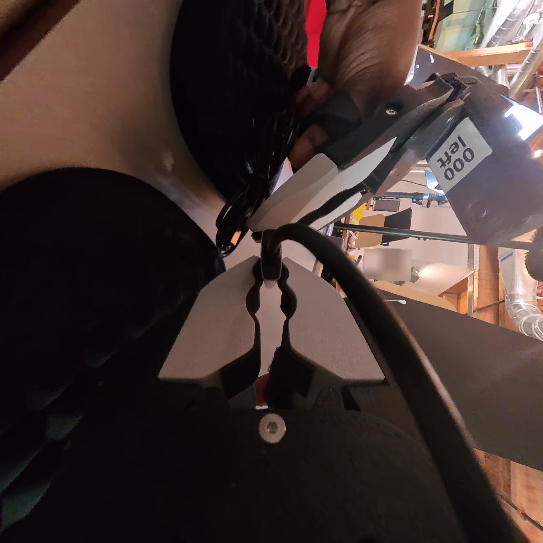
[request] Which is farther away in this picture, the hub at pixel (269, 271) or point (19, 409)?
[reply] hub at pixel (269, 271)
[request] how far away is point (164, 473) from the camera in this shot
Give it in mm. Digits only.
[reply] 43
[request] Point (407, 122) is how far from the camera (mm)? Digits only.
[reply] 116
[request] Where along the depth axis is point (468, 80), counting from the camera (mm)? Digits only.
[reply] 149
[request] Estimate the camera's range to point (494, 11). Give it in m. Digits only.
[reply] 4.13
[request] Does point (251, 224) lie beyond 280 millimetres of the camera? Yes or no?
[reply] No
